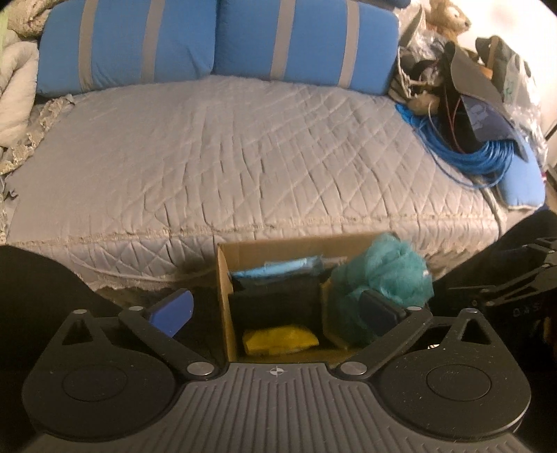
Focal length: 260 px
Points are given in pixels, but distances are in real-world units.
Input: Say how far the point at (x=211, y=232) is from the point at (x=391, y=352).
Output: Looks like 314 millimetres.
Input: Find which of the point at (x=201, y=186) and the point at (x=309, y=322) lies farther from the camera.
Output: The point at (x=201, y=186) is the farther one.
Input: What's the z-distance of the point at (x=362, y=95) from the camera?
Output: I'd say 704 millimetres.
